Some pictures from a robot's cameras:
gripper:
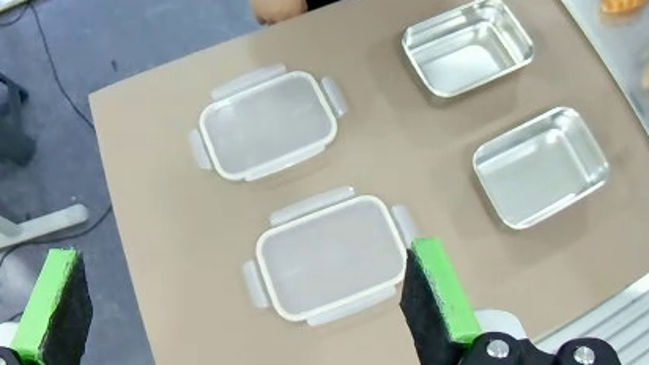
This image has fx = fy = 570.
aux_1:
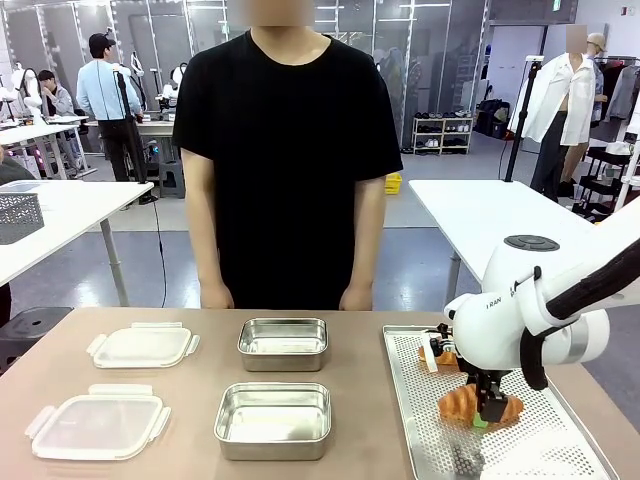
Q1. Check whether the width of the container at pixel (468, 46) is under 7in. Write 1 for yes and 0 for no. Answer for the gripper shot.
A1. 1

